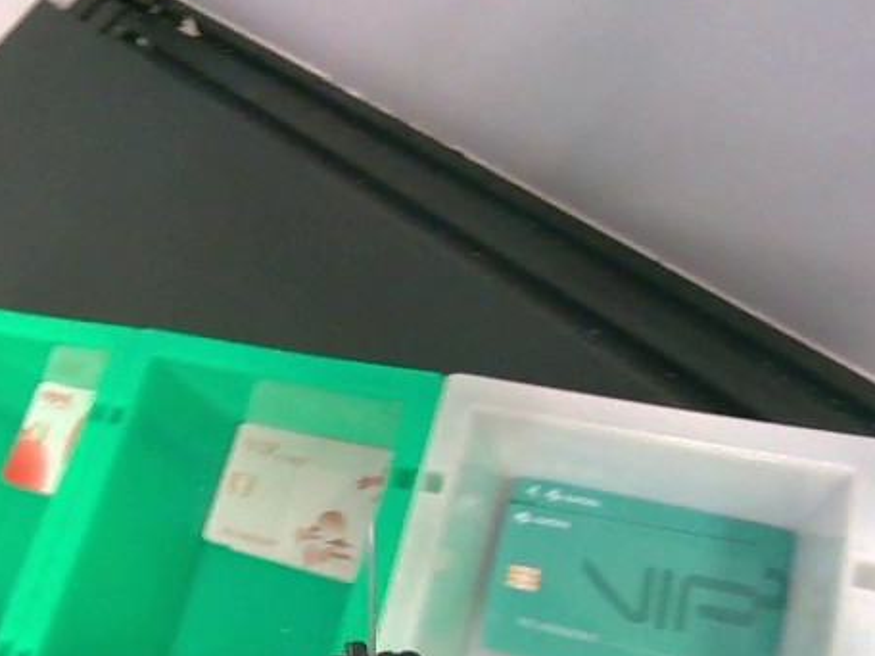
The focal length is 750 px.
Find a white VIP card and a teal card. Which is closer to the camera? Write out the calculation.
White VIP card: pixel (300, 495), depth ≈ 31.5 cm
Teal card: pixel (661, 597), depth ≈ 25.3 cm
Comparison: 25.3 < 31.5
Closer to the camera: teal card
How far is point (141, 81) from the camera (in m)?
0.458
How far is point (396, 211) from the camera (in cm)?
36.6
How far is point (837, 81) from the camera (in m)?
0.199
